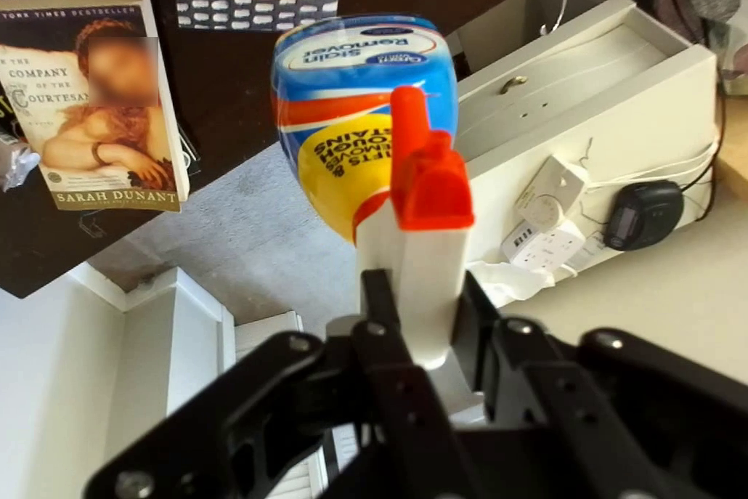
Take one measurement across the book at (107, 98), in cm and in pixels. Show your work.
Real span ≈ 13.6 cm
Edges: (18, 118), (168, 86)
Span in the image = √((168 - 18)² + (118 - 86)²) = 153 px
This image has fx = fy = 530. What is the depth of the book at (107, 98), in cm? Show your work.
Distance from the camera = focal length × real span / span in the image = 530 × 13.6 / 153 = 47.1 cm
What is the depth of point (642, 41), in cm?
85.8
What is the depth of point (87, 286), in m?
1.737
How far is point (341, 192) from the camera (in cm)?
22.9
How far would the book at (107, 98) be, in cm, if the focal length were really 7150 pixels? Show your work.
Distance from the camera = focal length × real span / span in the image = 7150 × 13.6 / 153 = 635.6 cm
